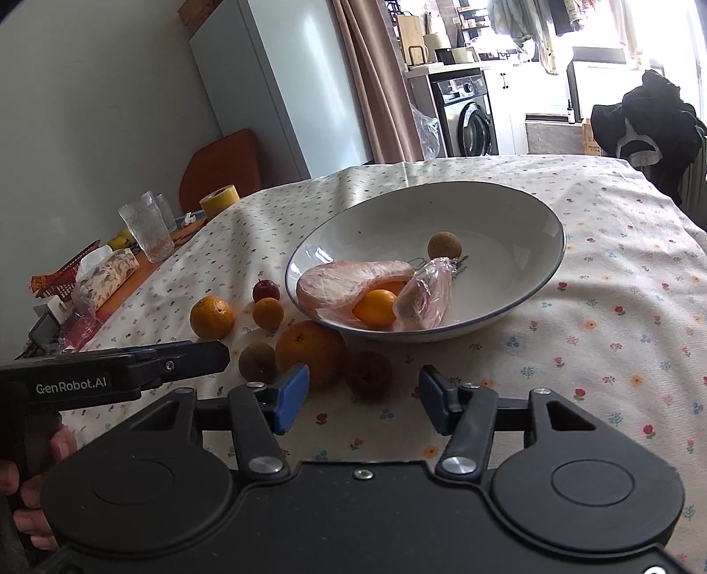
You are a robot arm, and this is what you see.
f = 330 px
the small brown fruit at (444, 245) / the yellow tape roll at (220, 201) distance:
0.507 m
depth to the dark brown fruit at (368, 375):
0.171 m
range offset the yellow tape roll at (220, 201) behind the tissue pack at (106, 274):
0.119 m
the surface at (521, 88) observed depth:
2.053 m
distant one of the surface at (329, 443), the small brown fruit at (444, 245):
the small brown fruit at (444, 245)
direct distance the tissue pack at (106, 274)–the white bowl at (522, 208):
0.641 m
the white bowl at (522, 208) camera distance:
0.238 m
